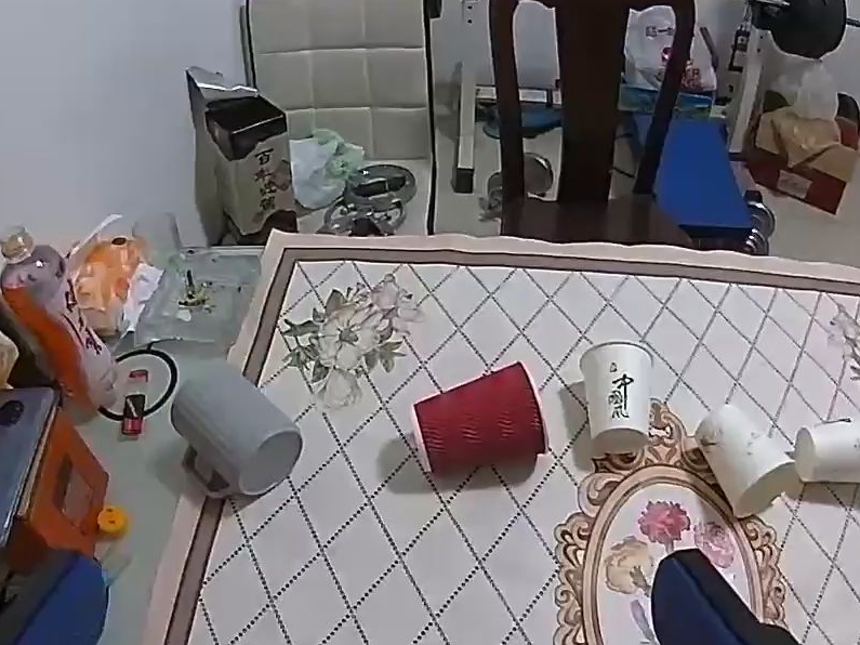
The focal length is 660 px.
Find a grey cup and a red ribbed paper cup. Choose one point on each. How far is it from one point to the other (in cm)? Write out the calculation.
Grey cup: at (247, 443), depth: about 54.7 cm
Red ribbed paper cup: at (480, 423), depth: about 54.9 cm
Difference in the image plane: about 19.7 cm
Depth difference = 54.9 - 54.7 = 0.2 cm
Straight-line distance = sqrt(difference in the image plane^2 + depth difference^2) = sqrt(19.7^2 + 0.2^2) = 19.7 cm
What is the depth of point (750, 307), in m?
0.695
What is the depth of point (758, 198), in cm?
192.3
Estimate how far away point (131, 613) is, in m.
0.525
